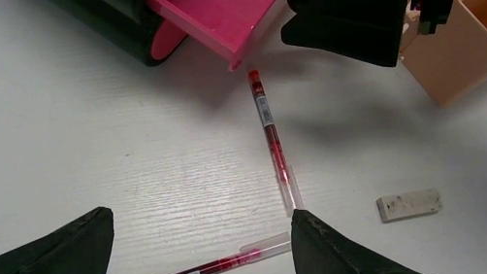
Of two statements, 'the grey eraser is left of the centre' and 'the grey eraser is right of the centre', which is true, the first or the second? The second
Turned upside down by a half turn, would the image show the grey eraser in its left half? Yes
